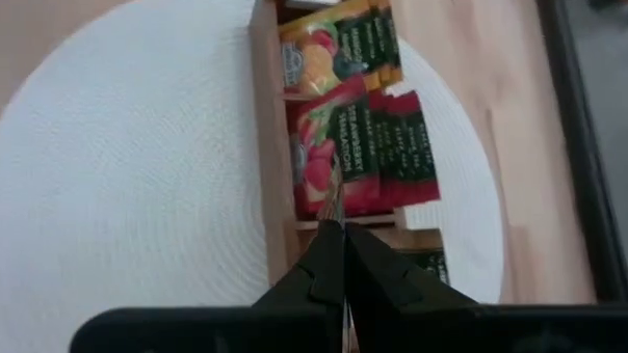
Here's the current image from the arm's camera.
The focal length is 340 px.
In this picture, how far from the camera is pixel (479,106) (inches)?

Approximately 12.6 in.

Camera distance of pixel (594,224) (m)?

Around 0.329 m.

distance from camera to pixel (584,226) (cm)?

33.3 cm from the camera.

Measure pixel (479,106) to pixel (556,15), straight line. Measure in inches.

~6.2 in

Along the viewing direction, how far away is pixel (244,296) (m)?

I'd estimate 0.211 m.

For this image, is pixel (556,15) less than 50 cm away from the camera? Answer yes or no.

yes

